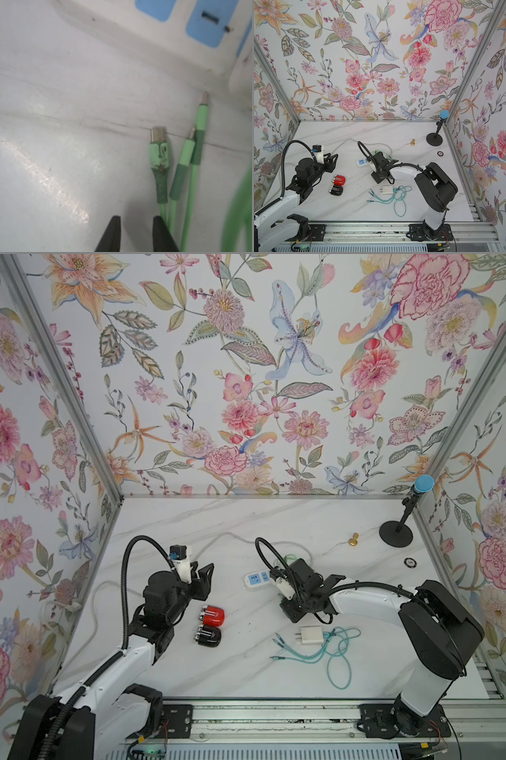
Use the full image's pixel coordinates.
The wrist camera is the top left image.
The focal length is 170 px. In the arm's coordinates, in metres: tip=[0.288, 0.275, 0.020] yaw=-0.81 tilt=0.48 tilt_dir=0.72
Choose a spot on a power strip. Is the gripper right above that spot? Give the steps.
Power strip: pixel (162, 23)
Going straight down, the gripper lands at: (137, 221)
Error right in the picture ~ 0.009 m
Error up in the picture ~ 0.092 m
Picture right, in the arm's axes = (cos(yaw), sin(yaw)) = (cos(-0.81), sin(-0.81)) = (0.689, -0.724)
Picture up, in the arm's axes = (-sin(yaw), cos(yaw)) = (0.724, 0.689)
Move = error right * picture right + error up * picture up = 0.009 * (0.689, -0.724) + 0.092 * (0.724, 0.689) = (0.073, 0.057) m
Goal = tip + move = (0.288, 0.275) + (0.073, 0.057) = (0.361, 0.332) m
Length of the move = sqrt(0.073**2 + 0.057**2) = 0.093 m
Lined up (within 0.02 m)? 0.093 >= 0.02, so no
